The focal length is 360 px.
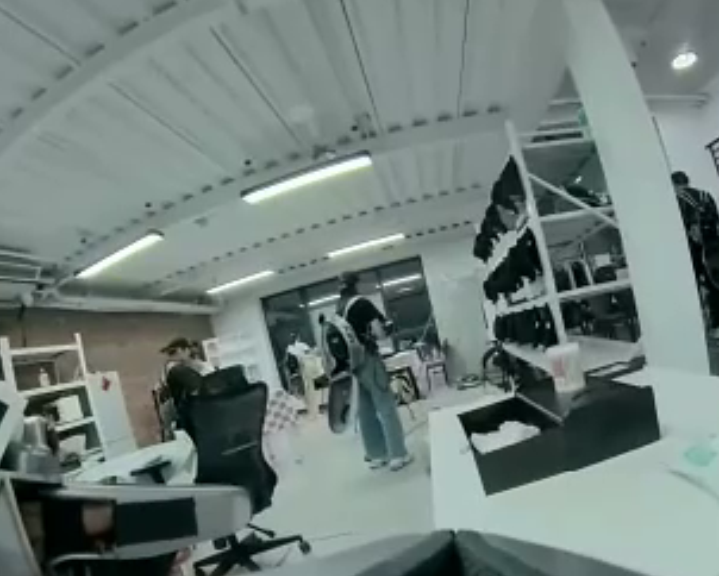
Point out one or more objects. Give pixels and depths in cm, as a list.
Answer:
- box (551,424): 42.5 cm

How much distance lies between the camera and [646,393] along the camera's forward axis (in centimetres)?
36.3

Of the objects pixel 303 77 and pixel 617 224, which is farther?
pixel 303 77

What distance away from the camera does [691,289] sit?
129.6cm

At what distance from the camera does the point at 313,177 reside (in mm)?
3307

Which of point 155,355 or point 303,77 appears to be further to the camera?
point 155,355

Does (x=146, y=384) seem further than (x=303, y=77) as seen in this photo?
Yes

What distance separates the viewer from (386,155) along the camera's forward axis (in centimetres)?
363.7

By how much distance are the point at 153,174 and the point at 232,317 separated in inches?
89.05

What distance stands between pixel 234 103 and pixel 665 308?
3173mm

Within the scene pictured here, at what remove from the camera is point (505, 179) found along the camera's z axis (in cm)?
196.4

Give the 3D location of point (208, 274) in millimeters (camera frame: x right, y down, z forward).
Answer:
(-2126, -218, 5169)

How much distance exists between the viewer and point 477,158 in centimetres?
409.9

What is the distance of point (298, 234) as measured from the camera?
16.329 feet

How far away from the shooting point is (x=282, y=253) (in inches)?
197.12

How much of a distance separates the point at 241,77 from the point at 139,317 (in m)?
4.086

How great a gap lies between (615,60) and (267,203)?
3753 mm

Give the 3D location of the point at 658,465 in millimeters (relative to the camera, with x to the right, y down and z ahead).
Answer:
(344, 202, 291)
